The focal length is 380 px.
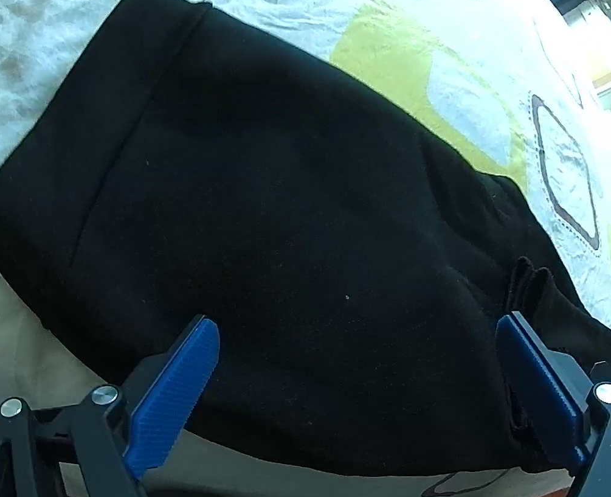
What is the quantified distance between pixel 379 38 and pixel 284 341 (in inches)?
9.65

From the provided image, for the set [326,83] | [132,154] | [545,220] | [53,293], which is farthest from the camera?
[545,220]

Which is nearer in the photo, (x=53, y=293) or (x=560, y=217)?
(x=53, y=293)

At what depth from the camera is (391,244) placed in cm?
17.1

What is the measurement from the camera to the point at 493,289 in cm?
22.6

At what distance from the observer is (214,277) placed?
0.430 feet

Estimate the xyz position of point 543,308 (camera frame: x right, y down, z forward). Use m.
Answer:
(0.172, 0.048, 0.233)

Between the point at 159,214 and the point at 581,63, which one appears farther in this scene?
the point at 581,63

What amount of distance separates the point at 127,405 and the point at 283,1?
0.247 meters

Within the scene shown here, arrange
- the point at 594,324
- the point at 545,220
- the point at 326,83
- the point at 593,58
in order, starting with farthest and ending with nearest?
the point at 593,58 > the point at 545,220 > the point at 594,324 > the point at 326,83

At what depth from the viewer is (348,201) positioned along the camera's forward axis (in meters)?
0.167

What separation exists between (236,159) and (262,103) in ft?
0.098

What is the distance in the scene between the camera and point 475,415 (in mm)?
171

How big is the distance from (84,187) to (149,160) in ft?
0.089

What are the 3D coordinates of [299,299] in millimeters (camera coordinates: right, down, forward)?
(-3, 20, 143)

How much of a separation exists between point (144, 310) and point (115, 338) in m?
0.014

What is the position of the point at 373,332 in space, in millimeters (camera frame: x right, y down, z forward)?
(28, 35, 153)

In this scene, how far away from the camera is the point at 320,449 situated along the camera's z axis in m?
0.132

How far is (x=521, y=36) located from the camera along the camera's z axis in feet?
1.788

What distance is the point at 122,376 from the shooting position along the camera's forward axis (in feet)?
0.372

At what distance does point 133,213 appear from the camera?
120 mm

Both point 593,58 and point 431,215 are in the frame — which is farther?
point 593,58

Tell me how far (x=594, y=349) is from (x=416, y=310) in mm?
263
